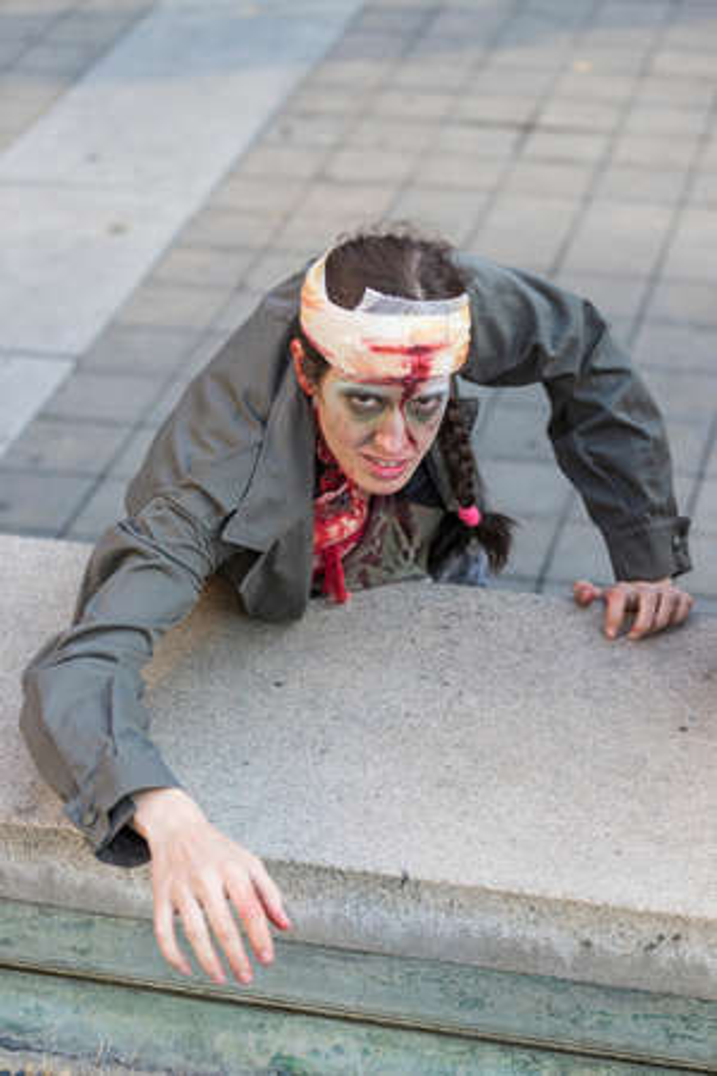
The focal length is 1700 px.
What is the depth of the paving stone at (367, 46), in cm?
711.3
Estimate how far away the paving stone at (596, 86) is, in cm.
664.5
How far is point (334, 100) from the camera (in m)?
6.66
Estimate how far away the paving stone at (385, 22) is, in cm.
736.9
